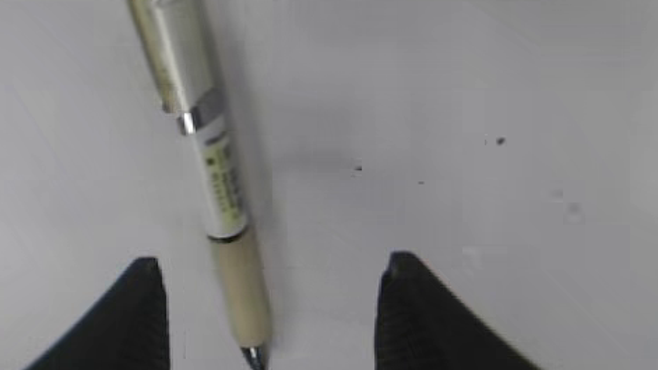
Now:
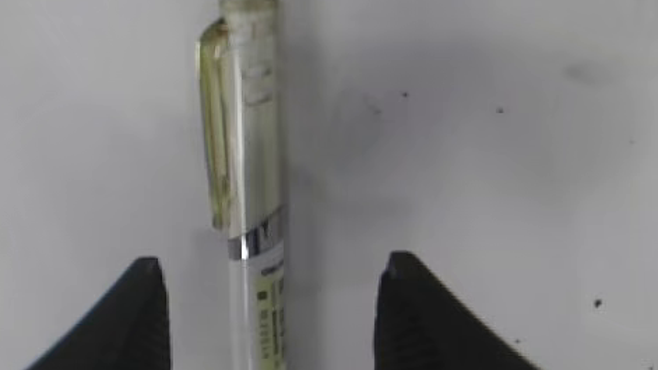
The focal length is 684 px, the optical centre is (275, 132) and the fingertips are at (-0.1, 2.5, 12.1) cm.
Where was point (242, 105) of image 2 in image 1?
[159, 6]
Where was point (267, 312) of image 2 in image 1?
[217, 174]
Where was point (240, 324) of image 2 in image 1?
[199, 186]
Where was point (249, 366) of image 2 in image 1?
[213, 218]
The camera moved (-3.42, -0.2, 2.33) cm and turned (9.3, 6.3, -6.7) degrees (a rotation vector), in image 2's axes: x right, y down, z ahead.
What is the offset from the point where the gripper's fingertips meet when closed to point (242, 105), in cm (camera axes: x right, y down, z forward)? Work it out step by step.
In image 1: (159, 6)
Lens distortion: small
Without the rotation = (159, 6) rotated by (-9.3, -6.3, 6.7) degrees = (92, 100)
Parallax in x = 92 - 242 = -150 px
Pixels from centre = 92 - 275 = -183 px
Depth = (focal length * move right - pixels from centre * move ahead) / parallax = (684 * (-3.42) - (-183) * 2.33) / (-150) = (-2339.28 - (-426.39)) / (-150) = -1912.89 / (-150) = 12.8 cm
Right of the camera = (x - centre x) * depth / focal length = (242 - 275) * 12.8 / 684 = -0.6 cm
Down from the camera = (y - centre y) * depth / focal length = (105 - 132) * 12.8 / 684 = -0.5 cm
Offset = (right, down, depth) - fingertips = (-0.6, -0.5, 12.8) - (-0.1, 2.5, 12.1) = (-0.5, -3.0, 0.7) cm
Would the fingertips close on that exact spot? no
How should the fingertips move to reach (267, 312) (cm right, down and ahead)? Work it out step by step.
In image 1: (217, 174)
Lens distortion: small
Without the rotation = (217, 174) rotated by (-9.3, -6.3, 6.7) degrees = (127, 277)
Parallax in x = 127 - 267 = -140 px
Pixels from centre = 127 - 275 = -148 px
Depth = (focal length * move right - pixels from centre * move ahead) / parallax = (684 * (-3.42) - (-148) * 2.33) / (-140) = (-2339.28 - (-344.84)) / (-140) = -1994.44 / (-140) = 14.2 cm
Right of the camera = (x - centre x) * depth / focal length = (267 - 275) * 14.2 / 684 = -0.2 cm
Down from the camera = (y - centre y) * depth / focal length = (312 - 132) * 14.2 / 684 = 3.7 cm
Offset = (right, down, depth) - fingertips = (-0.2, 3.7, 14.2) - (-0.1, 2.5, 12.1) = (-0.1, 1.2, 2.1) cm
Would the fingertips close on that exact spot? no
